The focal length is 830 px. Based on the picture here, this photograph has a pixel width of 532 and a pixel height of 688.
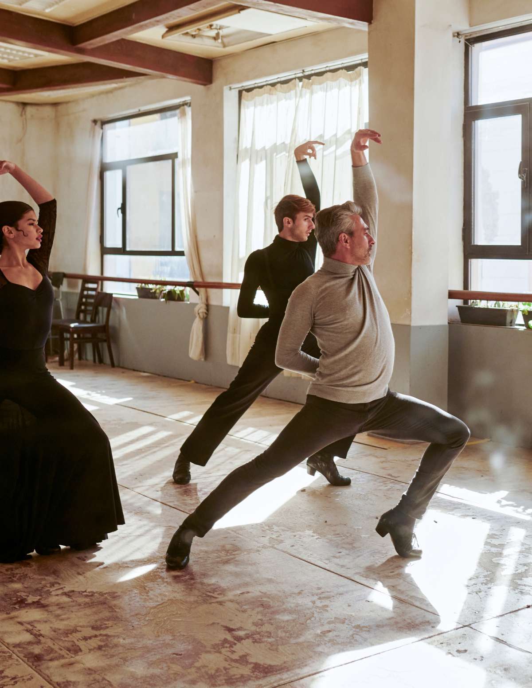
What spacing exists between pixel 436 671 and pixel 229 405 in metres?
2.08

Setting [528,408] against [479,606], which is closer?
[479,606]

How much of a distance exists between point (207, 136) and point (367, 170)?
194 inches

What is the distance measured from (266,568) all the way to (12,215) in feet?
5.74

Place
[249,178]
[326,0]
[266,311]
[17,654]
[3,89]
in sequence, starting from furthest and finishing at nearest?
[3,89] > [249,178] > [326,0] > [266,311] > [17,654]

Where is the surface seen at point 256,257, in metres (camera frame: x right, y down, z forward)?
(-0.05, -0.43, 4.16)

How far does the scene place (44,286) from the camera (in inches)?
136

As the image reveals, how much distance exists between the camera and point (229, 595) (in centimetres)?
299

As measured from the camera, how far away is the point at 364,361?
299 centimetres

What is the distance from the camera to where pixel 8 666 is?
242cm

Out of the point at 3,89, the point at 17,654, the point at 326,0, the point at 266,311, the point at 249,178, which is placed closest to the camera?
the point at 17,654

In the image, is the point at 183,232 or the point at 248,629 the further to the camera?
the point at 183,232

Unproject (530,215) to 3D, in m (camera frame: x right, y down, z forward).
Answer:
(1.78, -0.87, 5.58)

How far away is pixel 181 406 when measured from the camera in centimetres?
702

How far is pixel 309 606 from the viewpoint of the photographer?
9.46 feet

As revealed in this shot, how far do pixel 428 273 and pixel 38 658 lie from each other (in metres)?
3.90

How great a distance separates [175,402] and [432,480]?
421cm

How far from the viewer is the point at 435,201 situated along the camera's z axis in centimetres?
561

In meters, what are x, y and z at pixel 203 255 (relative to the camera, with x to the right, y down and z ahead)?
(-0.62, -0.87, 8.18)

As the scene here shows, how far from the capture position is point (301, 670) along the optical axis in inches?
94.9

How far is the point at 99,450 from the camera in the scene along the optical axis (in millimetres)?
3420

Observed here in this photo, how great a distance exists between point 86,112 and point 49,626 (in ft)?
27.5

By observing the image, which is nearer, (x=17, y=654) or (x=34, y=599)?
(x=17, y=654)
